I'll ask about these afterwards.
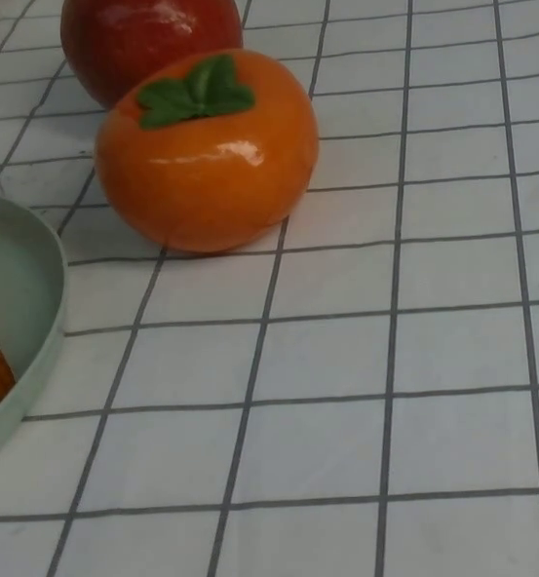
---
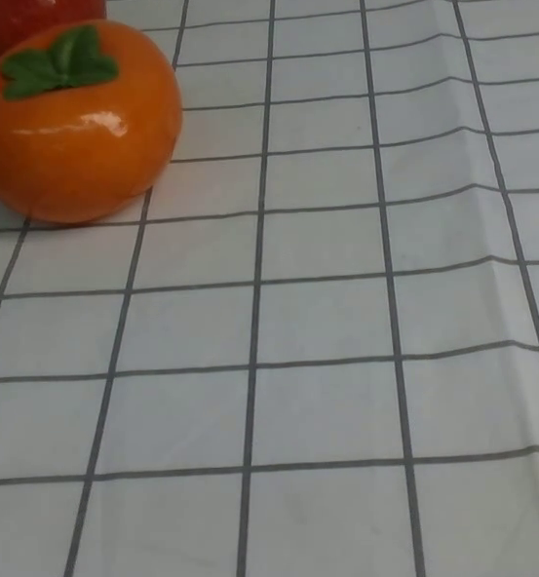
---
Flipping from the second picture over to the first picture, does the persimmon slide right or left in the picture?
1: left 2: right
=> 2
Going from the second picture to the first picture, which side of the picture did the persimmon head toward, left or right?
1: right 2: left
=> 1
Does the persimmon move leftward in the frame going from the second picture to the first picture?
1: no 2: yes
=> 1
